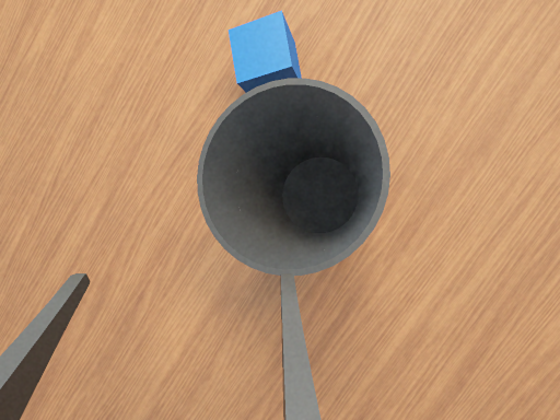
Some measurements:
Which one is less deep in the scene, the cup at <293, 176> or point <117, 342>?
the cup at <293, 176>
Depth of the block at <264, 51> from the viewer?
approximately 22.4 centimeters
the camera and point <118, 183> less than 12 centimeters apart? Write 1 for yes and 0 for no.
0
